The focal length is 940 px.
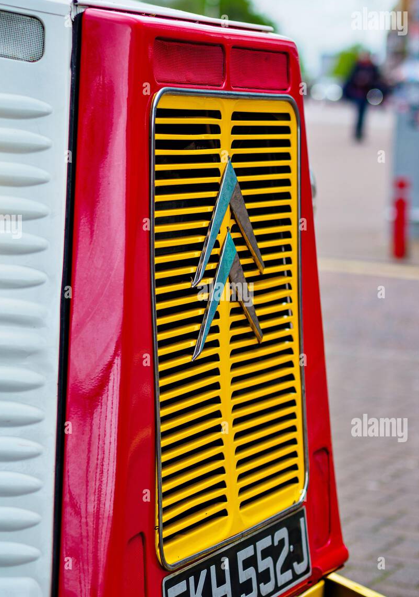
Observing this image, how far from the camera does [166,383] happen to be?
88.1 inches

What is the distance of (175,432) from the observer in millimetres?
2285

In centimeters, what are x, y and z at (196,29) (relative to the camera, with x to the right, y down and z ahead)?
(-3, -64, 225)

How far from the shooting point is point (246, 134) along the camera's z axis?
2437 mm

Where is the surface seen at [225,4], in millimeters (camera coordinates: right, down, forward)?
(1278, -23128, 74584)

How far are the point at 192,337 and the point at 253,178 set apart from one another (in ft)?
1.51

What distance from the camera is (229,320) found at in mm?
2417

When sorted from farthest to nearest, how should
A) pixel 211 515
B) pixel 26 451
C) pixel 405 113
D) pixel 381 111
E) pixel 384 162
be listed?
pixel 381 111 > pixel 384 162 > pixel 405 113 > pixel 211 515 > pixel 26 451

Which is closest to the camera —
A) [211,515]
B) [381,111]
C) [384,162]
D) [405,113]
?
[211,515]

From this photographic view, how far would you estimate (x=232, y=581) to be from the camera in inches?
95.7

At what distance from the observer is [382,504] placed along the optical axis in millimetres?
4689

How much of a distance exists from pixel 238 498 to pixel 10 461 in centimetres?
72

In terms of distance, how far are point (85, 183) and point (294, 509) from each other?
1179 millimetres

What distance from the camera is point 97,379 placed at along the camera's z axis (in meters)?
2.08

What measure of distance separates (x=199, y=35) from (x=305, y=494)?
4.34 ft

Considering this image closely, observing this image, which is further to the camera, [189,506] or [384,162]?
[384,162]

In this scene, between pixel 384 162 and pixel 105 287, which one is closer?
pixel 105 287

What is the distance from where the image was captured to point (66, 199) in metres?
2.05

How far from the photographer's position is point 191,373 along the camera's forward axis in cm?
231

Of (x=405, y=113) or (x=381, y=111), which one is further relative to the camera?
(x=381, y=111)

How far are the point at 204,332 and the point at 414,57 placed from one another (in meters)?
10.2

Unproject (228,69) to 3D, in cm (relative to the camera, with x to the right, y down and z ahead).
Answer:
(5, -57, 234)

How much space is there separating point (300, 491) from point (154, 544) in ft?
2.10
